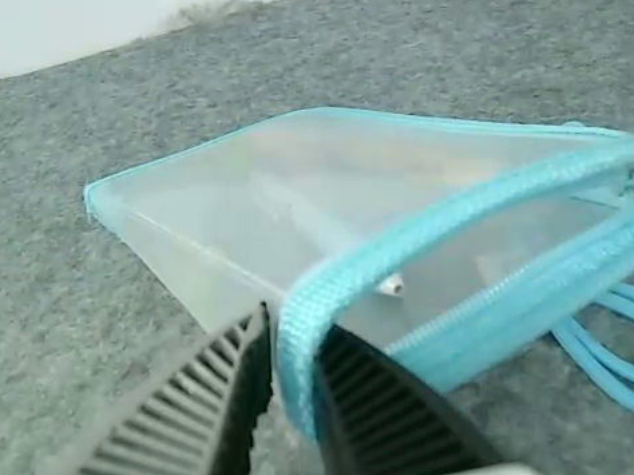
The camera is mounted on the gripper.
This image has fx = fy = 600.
the spot at (x=486, y=414) depth from viewpoint = 20.7 cm.
which farther the spot at (x=290, y=38) or the spot at (x=306, y=198) = The spot at (x=290, y=38).
farther of the spot at (x=122, y=137) and the spot at (x=234, y=194) = The spot at (x=122, y=137).
the spot at (x=161, y=327) behind the spot at (x=361, y=427) (depth) = 15.4 cm.
the spot at (x=486, y=414) → the spot at (x=306, y=198) length = 10.7 cm.
Distance (the spot at (x=161, y=327), the spot at (x=122, y=137)) = 14.0 cm.
distance the spot at (x=361, y=427) to the spot at (x=290, y=38) = 33.5 cm.
